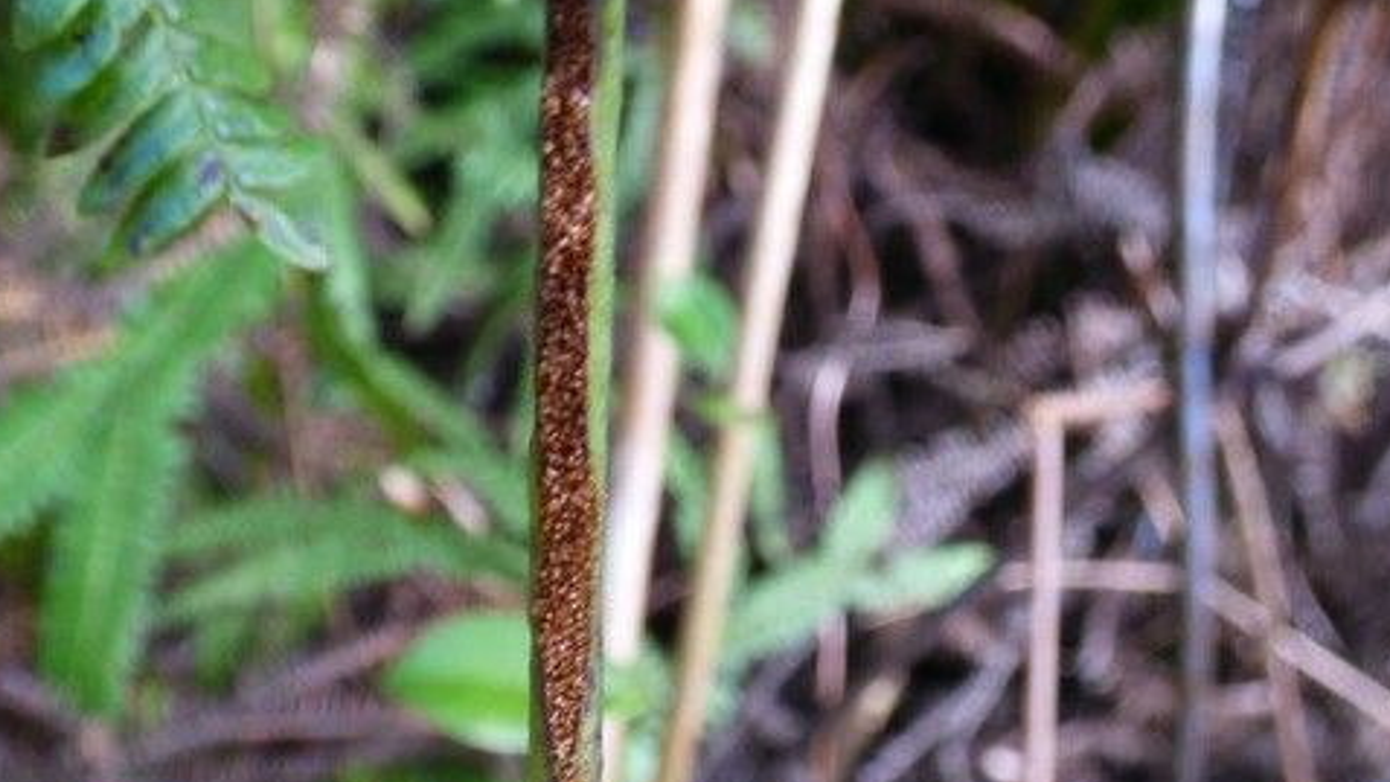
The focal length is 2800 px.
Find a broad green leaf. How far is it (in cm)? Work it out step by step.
Location: (469, 678)
Edges: (420, 638), (527, 728)
Size in pixels = √((527 - 420)² + (728 - 638)²) = 140 px
Real size ≈ 2.2 cm
Depth = focal length · real size / size in pixels = 2800 · 2.2 / 140 = 44.0 cm
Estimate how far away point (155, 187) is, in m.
0.33
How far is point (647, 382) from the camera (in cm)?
49.8
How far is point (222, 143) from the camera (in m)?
0.32
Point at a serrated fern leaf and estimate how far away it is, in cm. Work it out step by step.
Location: (135, 475)
Edges: (65, 690), (210, 254)
Size in pixels = √((210 - 65)² + (690 - 254)²) = 459 px
Real size ≈ 8.6 cm
Depth = focal length · real size / size in pixels = 2800 · 8.6 / 459 = 52.5 cm
